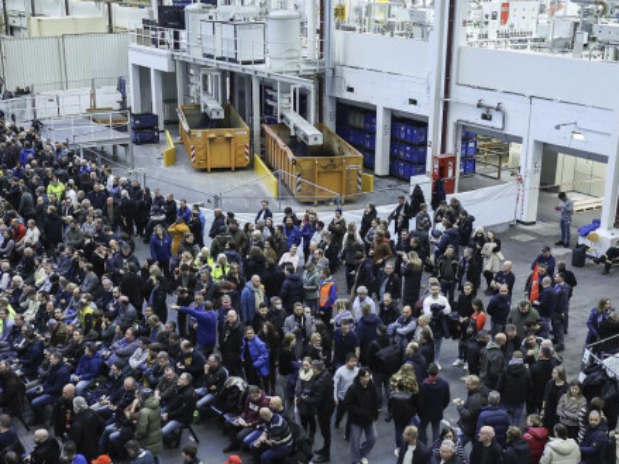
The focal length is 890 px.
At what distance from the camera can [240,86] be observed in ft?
108

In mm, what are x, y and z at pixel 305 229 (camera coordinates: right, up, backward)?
(-69, 42, -17706)

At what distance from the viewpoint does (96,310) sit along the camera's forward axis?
1370 cm

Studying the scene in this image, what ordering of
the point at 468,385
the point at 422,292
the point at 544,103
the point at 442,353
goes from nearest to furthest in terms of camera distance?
the point at 468,385, the point at 442,353, the point at 422,292, the point at 544,103

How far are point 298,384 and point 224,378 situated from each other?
112cm

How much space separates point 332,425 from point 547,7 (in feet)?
90.9

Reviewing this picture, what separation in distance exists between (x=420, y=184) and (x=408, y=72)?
14.8ft

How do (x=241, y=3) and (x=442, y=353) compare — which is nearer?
(x=442, y=353)

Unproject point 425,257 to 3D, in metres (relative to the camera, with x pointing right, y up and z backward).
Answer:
(2.25, -0.50, -17.09)

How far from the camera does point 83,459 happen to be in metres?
9.67

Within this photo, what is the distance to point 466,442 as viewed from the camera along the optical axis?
10.5 metres

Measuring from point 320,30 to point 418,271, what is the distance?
15.6 m

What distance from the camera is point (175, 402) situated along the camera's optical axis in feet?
37.0

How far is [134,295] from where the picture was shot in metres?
15.2

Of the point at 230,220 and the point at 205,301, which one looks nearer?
the point at 205,301

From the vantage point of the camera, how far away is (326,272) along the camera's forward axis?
51.7ft

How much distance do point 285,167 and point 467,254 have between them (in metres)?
9.65

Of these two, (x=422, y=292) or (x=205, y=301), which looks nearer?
(x=205, y=301)

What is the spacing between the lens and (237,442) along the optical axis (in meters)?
11.5

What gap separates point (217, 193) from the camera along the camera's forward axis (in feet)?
84.0

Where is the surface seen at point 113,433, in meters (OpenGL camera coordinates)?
(-2.29, -2.37, -10.40)

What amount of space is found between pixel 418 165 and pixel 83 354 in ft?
53.5

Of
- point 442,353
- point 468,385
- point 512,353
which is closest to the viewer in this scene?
point 468,385
